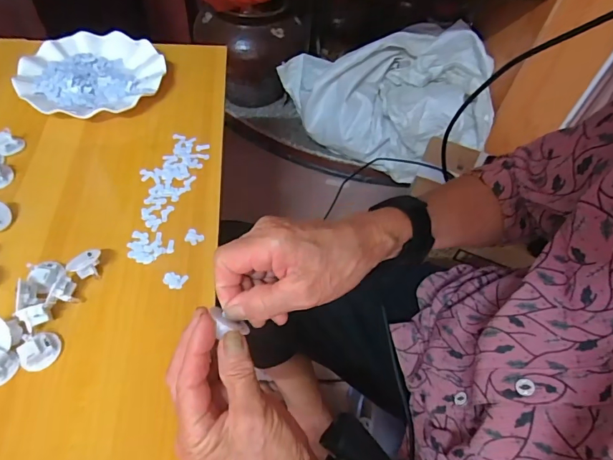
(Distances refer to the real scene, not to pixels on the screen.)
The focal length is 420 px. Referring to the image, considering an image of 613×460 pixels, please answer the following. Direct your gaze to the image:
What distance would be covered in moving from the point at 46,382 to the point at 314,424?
17.42 inches

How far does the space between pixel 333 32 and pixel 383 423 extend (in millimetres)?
1135

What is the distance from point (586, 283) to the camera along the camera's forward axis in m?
0.297

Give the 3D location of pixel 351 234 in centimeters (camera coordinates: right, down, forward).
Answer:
(3.2, 0.3, 30.4)

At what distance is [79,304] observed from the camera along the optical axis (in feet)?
1.285

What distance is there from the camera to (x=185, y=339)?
29.6 cm

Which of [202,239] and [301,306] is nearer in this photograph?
[301,306]

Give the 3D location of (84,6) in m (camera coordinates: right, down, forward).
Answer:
(-0.604, -0.607, 1.152)

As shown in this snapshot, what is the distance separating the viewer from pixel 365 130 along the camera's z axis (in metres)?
1.044

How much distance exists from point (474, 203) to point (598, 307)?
12.4 cm

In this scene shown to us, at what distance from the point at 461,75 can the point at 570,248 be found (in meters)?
0.798

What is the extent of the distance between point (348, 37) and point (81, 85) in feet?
3.193

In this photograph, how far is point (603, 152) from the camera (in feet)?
1.048

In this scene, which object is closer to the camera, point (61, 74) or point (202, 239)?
point (202, 239)

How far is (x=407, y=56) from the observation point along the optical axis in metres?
1.055

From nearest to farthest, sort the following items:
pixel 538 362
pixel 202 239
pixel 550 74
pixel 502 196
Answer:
1. pixel 538 362
2. pixel 502 196
3. pixel 202 239
4. pixel 550 74

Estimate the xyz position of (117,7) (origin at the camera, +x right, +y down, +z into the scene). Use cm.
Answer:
(-52.9, -62.1, 118.1)

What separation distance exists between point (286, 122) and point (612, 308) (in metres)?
1.081

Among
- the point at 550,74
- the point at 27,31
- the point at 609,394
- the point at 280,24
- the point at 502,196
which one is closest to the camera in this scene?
the point at 609,394

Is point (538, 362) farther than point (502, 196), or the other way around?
point (502, 196)

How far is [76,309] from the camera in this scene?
389mm

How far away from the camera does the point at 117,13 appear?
119.8 centimetres

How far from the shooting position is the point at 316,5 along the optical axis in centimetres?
119.3
